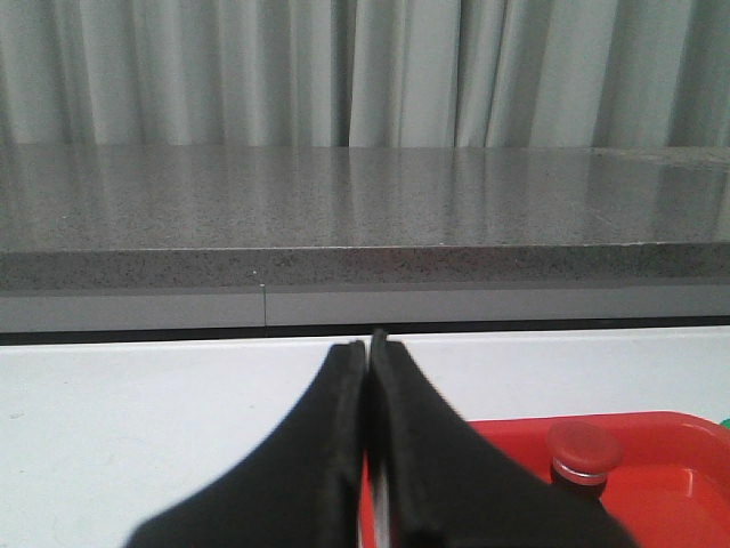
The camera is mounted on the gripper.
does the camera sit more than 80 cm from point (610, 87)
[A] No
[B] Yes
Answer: B
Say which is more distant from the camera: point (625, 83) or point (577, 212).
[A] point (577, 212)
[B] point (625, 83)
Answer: B
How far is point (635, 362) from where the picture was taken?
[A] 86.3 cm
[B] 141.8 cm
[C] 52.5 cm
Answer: C
